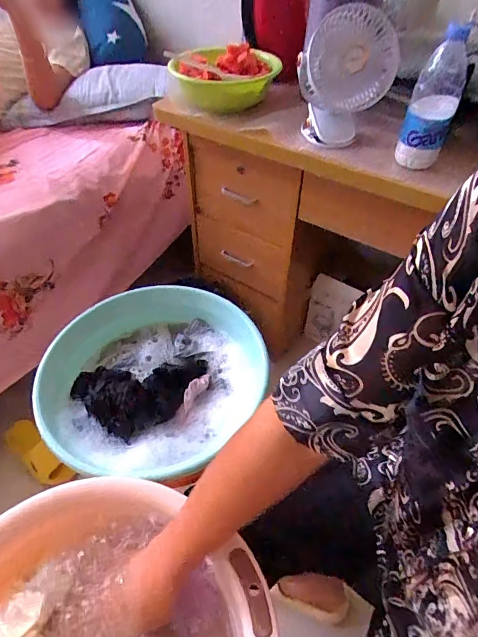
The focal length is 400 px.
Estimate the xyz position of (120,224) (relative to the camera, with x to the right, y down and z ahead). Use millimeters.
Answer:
(-348, -276, 1165)

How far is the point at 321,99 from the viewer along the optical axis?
72.9 cm

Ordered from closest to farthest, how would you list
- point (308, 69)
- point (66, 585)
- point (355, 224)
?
point (66, 585)
point (308, 69)
point (355, 224)

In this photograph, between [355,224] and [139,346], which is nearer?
[139,346]

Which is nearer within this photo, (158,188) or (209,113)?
(209,113)

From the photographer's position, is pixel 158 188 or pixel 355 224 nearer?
pixel 355 224

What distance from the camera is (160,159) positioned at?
4.074 feet

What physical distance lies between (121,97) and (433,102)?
117.7cm

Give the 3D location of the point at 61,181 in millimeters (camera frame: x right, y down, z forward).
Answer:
(-461, -356, 1030)

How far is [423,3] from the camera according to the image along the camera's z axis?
3.355ft

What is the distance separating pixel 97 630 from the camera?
0.428m

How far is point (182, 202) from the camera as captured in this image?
4.478ft

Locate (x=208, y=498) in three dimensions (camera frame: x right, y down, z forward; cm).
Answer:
(-3.1, 18.4, 40.8)

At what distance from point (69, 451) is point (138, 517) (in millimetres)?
128

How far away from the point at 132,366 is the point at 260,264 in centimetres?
56.0

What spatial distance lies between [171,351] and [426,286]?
1.706 feet

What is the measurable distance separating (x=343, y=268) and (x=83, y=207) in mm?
779

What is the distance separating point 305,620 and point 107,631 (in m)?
0.588

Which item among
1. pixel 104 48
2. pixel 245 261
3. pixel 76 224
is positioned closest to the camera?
pixel 76 224

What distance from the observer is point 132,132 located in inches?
50.52

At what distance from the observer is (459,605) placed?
25.4 centimetres

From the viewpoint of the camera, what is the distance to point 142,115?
138.0 cm

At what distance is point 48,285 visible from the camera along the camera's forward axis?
1.017 meters
